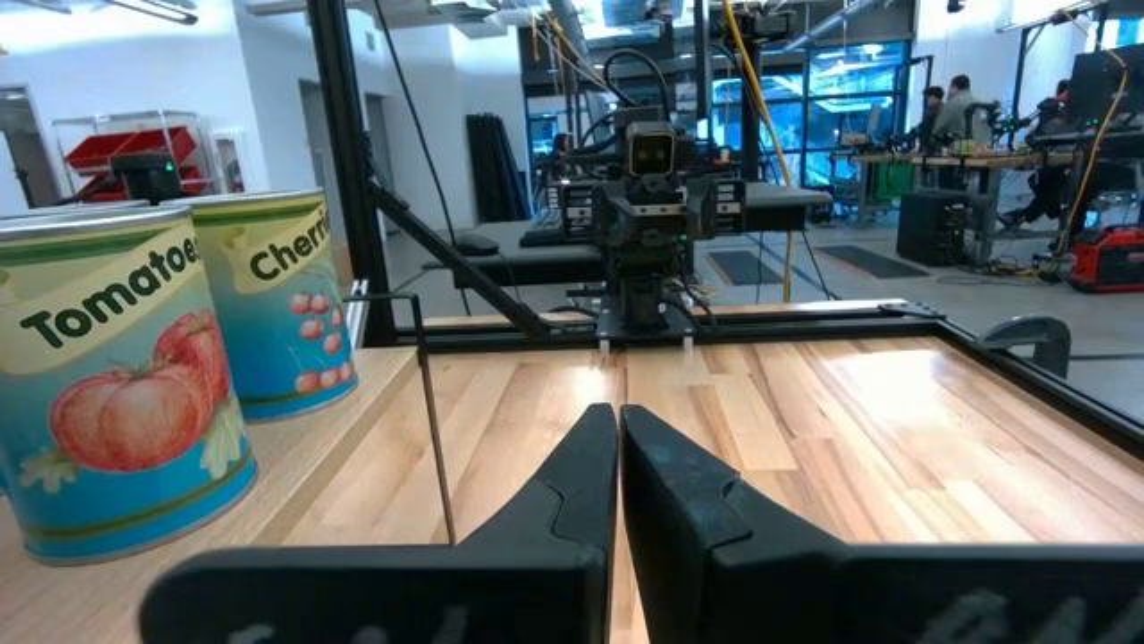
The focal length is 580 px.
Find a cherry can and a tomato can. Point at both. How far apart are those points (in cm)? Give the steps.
Cherry can: pixel (269, 294), depth ≈ 24.9 cm
Tomato can: pixel (108, 387), depth ≈ 16.6 cm
Offset in the image plane ≈ 3.2 cm
Depth offset = 24.9 − 16.6 = 8.3 cm
Total distance = √(offset in the image plane² + depth offset²) = √(3.2² + 8.3²) = 8.9 cm
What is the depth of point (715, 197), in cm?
56.0
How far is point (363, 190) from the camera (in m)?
0.737
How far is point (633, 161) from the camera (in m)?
0.585
